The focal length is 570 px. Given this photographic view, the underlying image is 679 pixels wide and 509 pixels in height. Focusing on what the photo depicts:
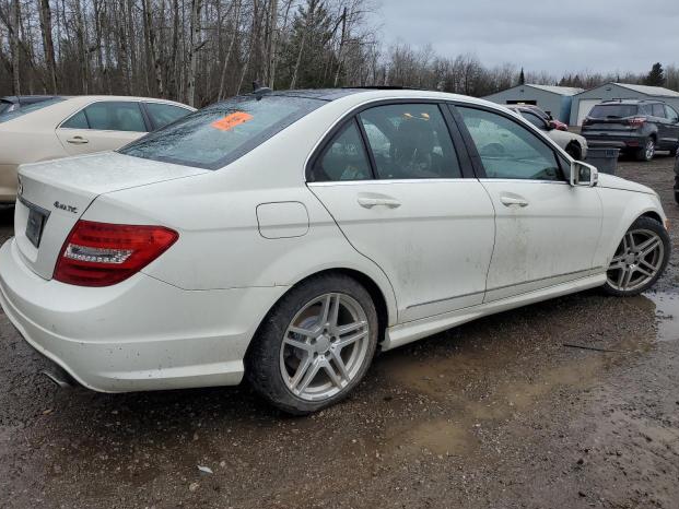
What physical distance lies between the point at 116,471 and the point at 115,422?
400mm

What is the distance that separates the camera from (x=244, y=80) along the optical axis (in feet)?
93.2

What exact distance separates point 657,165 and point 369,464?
53.1 feet

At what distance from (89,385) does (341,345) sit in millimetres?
1185

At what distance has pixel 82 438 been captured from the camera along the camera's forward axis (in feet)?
8.71

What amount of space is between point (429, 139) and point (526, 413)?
1.60 m

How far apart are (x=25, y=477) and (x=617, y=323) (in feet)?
12.7

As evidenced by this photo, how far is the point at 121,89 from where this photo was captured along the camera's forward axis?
26.9 m

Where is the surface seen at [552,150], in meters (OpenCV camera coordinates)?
(1.47, -0.72, 3.90)

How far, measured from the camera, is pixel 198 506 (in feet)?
7.32

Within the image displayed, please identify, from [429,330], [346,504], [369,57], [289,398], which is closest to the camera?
[346,504]

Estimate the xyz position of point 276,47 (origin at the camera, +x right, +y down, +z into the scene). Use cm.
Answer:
(-255, -834, 2279)

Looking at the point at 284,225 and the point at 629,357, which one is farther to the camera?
the point at 629,357

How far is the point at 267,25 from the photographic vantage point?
21131 millimetres

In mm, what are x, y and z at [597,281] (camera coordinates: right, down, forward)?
(1968, 204, 4315)

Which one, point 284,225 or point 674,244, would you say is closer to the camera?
point 284,225

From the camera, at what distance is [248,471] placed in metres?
2.45

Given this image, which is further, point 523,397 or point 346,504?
point 523,397

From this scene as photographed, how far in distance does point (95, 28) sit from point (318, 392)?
29079mm

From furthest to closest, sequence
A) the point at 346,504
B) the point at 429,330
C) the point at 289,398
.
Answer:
the point at 429,330 → the point at 289,398 → the point at 346,504

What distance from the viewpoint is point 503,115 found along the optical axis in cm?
372

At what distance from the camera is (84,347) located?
2209 mm

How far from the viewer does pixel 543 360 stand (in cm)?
358
